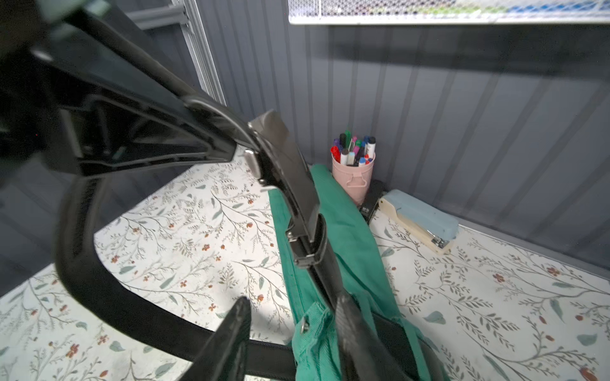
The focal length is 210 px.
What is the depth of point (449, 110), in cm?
38.8
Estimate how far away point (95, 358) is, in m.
0.35
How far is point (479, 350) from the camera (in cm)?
30.8
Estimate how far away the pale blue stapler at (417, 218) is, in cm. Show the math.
True size ≈ 6.6 cm
Edges: (410, 233), (425, 203)
Size in pixels = √((425 − 410)² + (233 − 203)²) = 34 px
Distance = focal length × true size / size in pixels = 210 × 6.6 / 34 = 40.8 cm
